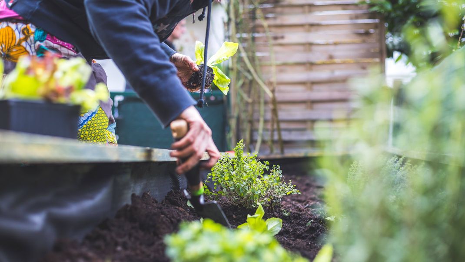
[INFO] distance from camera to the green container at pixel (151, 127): 3.02 meters
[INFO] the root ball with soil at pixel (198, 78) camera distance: 1.67 meters
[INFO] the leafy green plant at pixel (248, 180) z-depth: 1.55 meters
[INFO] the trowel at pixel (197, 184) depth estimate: 1.27 meters
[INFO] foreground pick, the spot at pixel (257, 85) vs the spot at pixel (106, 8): the spot at pixel (106, 8)
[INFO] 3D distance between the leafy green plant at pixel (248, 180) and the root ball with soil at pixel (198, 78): 0.35 meters
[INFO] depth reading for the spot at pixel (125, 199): 1.26 meters
